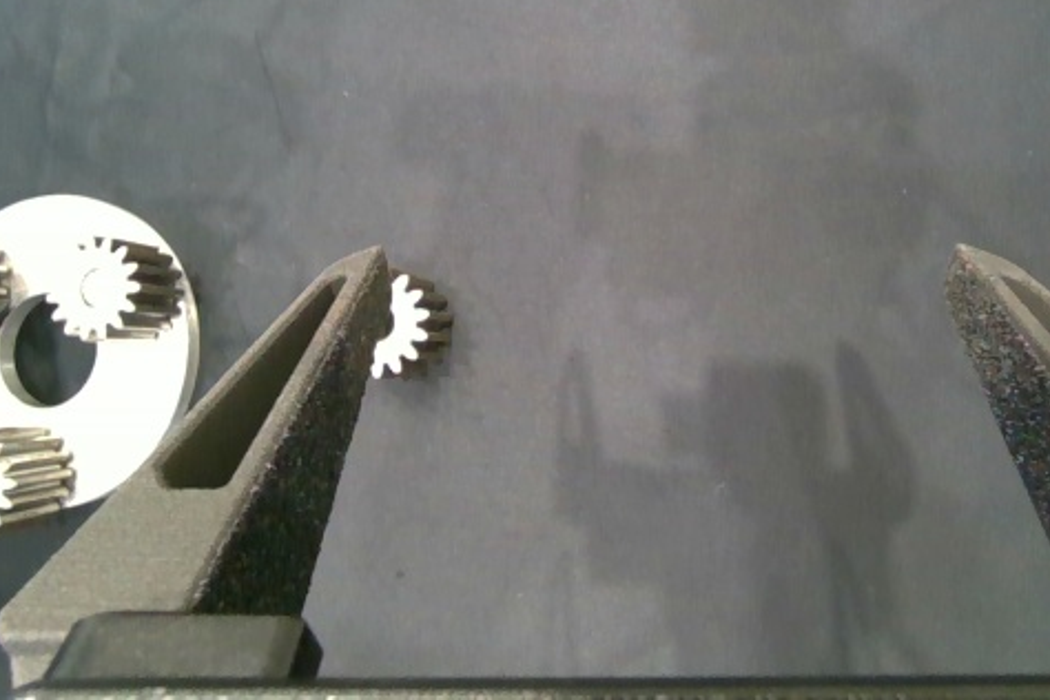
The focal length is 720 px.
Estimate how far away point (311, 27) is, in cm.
32.1
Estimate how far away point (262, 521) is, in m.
0.079
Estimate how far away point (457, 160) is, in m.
0.304
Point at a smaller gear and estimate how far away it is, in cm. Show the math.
Position in the image: (116, 302)
Edges: (106, 338), (125, 242)
Size in the image = √((125 - 106)² + (338 - 242)²) = 98 px
Real size ≈ 4.0 cm
Depth = focal length · real size / size in the image = 720 · 4.0 / 98 = 29.4 cm
